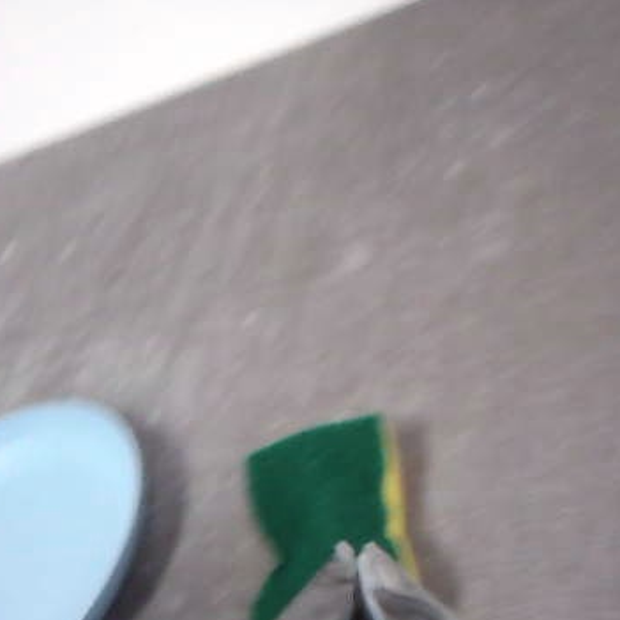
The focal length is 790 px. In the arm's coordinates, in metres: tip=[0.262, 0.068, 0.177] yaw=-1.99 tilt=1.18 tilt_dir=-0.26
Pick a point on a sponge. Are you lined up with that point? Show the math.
Sponge: at (327, 483)
Spot straight below the gripper: below the image
Gap right in the image ≈ -0.064 m
Gap up in the image ≈ 0.142 m
Image right, in the arm's axes = (cos(yaw), sin(yaw)) = (cos(-1.99), sin(-1.99)) = (-0.407, -0.913)
Image up, in the arm's axes = (-sin(yaw), cos(yaw)) = (0.913, -0.407)
Move = gap right × image right + gap up × image up = -0.064 × (-0.407, -0.913) + 0.142 × (0.913, -0.407) = (0.156, 0.001) m
Goal = tip + move = (0.262, 0.068) + (0.156, 0.001) = (0.418, 0.069) m
Length of the move = √(0.156² + 0.001²) = 0.156 m
Lined up (within 0.02 m)? 0.156 ≥ 0.02, so no
